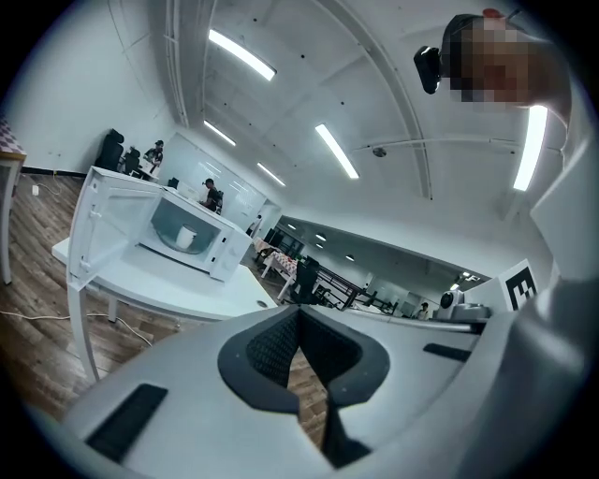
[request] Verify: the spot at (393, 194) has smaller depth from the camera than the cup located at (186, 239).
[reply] no
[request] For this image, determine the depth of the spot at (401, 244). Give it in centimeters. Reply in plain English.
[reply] The distance between the lens and the spot at (401, 244) is 257.1 centimeters.
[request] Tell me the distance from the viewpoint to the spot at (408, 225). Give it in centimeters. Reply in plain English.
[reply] The spot at (408, 225) has a depth from the camera of 257.5 centimeters.
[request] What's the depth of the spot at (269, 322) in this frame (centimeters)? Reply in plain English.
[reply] Along the camera's viewing axis, the spot at (269, 322) is 7.4 centimeters out.
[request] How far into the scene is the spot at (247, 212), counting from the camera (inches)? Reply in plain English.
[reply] The spot at (247, 212) has a depth from the camera of 216.1 inches.
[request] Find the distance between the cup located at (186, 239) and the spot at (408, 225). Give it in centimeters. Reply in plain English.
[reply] The direct distance between the cup located at (186, 239) and the spot at (408, 225) works out to 349.9 centimeters.
